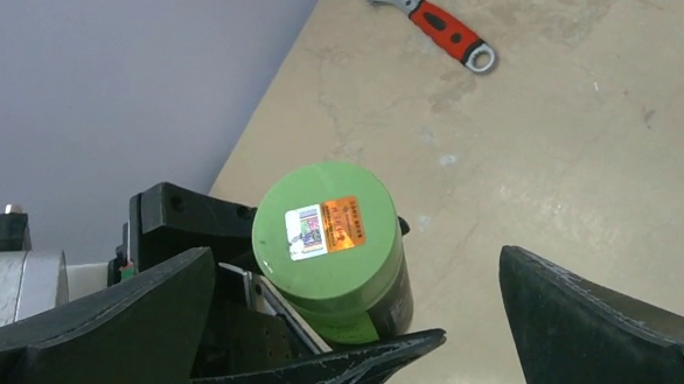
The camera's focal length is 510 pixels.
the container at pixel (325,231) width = 5 cm.
